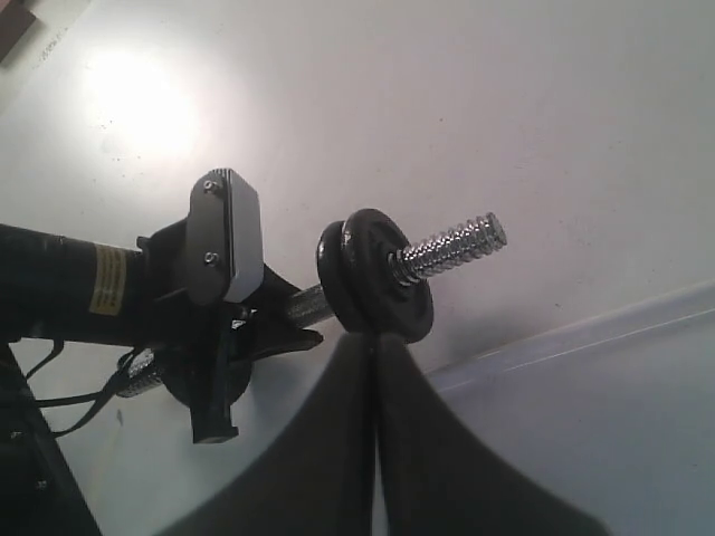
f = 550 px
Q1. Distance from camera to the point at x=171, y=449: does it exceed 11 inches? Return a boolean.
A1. True

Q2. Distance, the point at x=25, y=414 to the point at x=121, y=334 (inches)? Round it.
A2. About 13 inches.

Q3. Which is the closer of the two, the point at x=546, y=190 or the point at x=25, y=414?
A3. The point at x=546, y=190.

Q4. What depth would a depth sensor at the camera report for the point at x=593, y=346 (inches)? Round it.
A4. About 14 inches.

